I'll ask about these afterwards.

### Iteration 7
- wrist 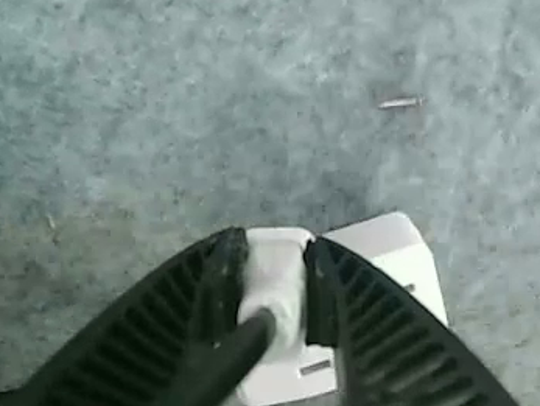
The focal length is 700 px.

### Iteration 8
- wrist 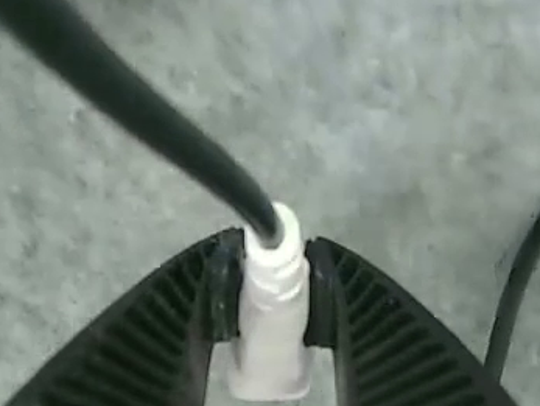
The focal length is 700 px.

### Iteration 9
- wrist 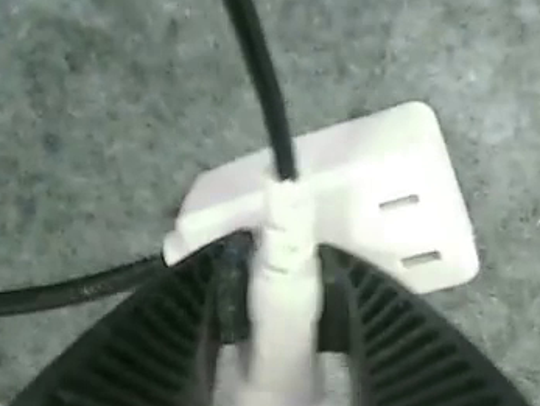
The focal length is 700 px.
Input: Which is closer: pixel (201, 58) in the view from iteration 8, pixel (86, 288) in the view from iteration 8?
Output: pixel (201, 58) in the view from iteration 8
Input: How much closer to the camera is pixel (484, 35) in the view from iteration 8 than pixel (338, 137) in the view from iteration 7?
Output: 22 millimetres
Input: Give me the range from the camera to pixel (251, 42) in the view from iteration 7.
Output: approximately 143 millimetres
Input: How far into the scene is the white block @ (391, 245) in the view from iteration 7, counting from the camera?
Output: approximately 151 millimetres
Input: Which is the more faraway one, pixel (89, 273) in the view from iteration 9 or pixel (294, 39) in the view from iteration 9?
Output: pixel (89, 273) in the view from iteration 9
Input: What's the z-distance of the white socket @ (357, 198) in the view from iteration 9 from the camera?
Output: approximately 118 millimetres
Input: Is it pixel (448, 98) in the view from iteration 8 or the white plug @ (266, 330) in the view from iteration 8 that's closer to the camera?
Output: the white plug @ (266, 330) in the view from iteration 8
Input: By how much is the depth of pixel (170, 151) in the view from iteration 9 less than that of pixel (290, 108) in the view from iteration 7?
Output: 23 millimetres
